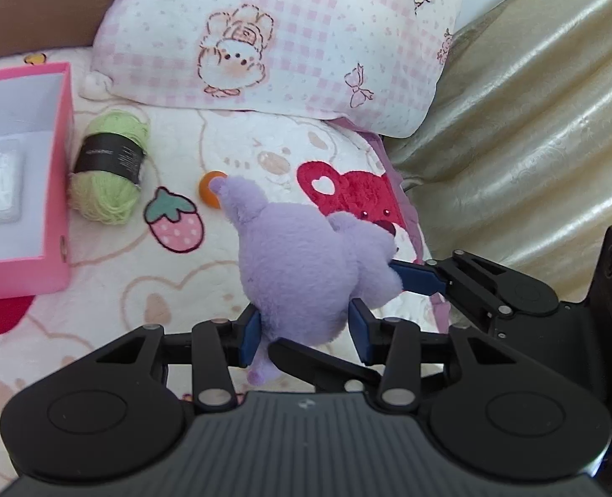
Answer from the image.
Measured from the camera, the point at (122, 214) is 262 millimeters away.
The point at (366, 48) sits 419 millimeters from the camera.
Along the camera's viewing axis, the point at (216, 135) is 379 millimeters out.
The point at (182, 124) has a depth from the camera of 357 millimeters.
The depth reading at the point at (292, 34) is 359 millimeters.
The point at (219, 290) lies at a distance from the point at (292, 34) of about 349 millimeters.
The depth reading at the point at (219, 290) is 314 millimeters.
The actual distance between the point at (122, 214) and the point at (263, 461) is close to 284 millimeters.
